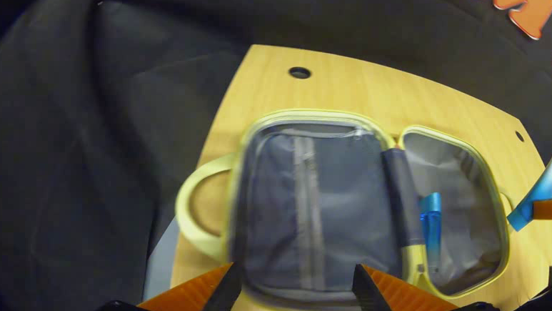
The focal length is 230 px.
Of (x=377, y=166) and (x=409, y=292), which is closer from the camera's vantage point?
(x=409, y=292)

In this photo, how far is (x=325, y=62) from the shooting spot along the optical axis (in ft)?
1.805

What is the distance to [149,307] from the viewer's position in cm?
7.1

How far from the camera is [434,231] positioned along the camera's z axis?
0.846 feet

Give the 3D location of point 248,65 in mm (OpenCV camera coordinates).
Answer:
(-71, -248, 513)

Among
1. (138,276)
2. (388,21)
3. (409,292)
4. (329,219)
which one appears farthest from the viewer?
(138,276)

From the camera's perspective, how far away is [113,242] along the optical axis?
0.628 metres

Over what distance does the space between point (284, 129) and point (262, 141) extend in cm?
4.1

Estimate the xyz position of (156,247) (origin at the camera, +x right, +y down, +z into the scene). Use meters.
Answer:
(-0.654, 0.537, 1.012)

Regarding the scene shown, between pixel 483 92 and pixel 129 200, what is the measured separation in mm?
1378

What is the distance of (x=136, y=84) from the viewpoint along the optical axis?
1.851 feet

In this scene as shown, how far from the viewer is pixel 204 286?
0.332ft

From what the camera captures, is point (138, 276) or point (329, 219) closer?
point (329, 219)

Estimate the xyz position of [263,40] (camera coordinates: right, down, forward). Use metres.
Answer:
(-0.043, -0.366, 0.567)

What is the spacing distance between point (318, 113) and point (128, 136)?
0.650 meters

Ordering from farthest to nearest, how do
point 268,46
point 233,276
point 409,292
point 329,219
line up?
point 268,46, point 329,219, point 233,276, point 409,292

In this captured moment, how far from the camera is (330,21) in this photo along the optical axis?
482 millimetres

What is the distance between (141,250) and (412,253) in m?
1.111

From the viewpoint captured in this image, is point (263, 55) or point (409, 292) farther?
point (263, 55)

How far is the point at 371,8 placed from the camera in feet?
1.319

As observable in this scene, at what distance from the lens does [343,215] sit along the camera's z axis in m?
0.269

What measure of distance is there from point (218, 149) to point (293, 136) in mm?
120

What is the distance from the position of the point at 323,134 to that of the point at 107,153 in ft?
2.064
